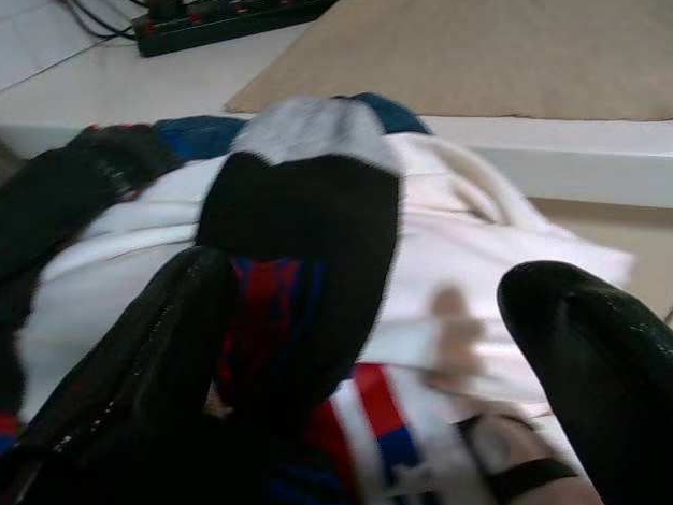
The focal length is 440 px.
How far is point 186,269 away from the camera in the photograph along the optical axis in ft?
0.276

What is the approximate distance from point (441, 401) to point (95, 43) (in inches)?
23.90

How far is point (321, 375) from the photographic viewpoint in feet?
0.382

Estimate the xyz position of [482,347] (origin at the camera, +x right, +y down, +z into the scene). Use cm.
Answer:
(4.6, 3.0, 13.6)

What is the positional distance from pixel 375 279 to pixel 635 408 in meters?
0.071

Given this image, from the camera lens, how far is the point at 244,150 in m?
0.162

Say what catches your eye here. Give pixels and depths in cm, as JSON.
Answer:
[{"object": "black-and-grey sock", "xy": [301, 227], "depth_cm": 13.0}]

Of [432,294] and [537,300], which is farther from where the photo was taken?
[432,294]

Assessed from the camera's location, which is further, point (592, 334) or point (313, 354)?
point (313, 354)

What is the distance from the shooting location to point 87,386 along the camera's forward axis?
0.061m

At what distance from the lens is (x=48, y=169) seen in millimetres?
153

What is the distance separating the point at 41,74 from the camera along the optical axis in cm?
48.6

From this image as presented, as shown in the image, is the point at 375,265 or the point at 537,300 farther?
the point at 375,265

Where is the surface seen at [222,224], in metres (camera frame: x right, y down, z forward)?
(-0.038, -0.009, 0.143)

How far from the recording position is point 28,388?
0.137 m

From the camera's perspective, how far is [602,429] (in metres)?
0.073

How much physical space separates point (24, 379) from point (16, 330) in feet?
0.057

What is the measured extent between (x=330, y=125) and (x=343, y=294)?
76mm
